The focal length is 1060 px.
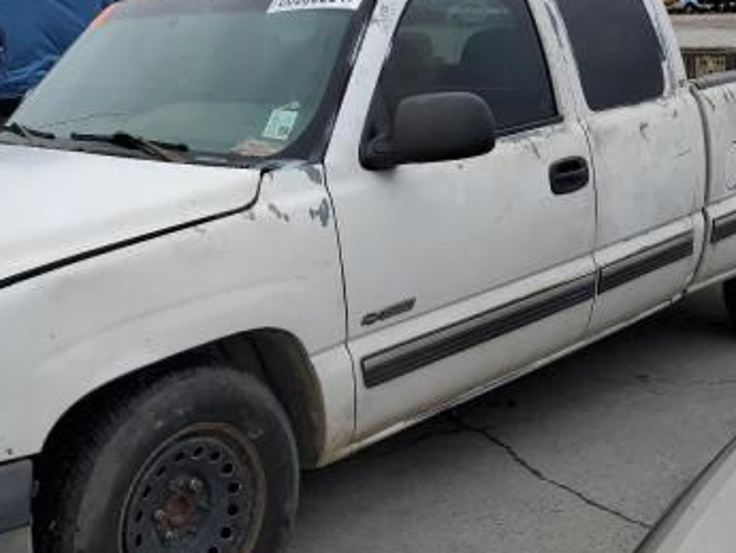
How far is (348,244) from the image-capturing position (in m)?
3.04

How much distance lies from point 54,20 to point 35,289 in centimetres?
697

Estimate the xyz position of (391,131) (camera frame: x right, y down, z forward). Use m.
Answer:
(0.06, -0.42, 3.13)

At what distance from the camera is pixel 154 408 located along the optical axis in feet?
8.45

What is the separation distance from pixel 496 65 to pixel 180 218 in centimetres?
153

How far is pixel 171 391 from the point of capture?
262 centimetres

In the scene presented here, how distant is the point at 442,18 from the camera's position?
11.8 ft

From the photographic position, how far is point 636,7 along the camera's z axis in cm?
443

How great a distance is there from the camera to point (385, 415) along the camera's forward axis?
10.8 feet

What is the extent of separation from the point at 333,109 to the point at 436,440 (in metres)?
1.66

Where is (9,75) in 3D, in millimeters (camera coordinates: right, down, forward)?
(-2863, -1611, 8314)

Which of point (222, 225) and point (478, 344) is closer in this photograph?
point (222, 225)

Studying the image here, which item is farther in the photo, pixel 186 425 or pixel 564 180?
pixel 564 180

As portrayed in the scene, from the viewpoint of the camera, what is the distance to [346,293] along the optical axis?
3.05 meters

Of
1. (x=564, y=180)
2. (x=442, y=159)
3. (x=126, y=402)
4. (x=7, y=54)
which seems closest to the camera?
(x=126, y=402)

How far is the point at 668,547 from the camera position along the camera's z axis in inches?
75.6

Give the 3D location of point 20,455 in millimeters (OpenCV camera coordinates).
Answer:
(-781, 403, 2317)

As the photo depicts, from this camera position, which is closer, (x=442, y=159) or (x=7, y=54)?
(x=442, y=159)

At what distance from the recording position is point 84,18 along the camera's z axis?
8935mm

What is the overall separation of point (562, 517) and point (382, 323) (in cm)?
102

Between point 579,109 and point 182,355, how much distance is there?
188cm

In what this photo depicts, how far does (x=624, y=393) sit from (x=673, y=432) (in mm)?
417

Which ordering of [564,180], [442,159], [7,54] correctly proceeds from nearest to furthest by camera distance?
[442,159], [564,180], [7,54]
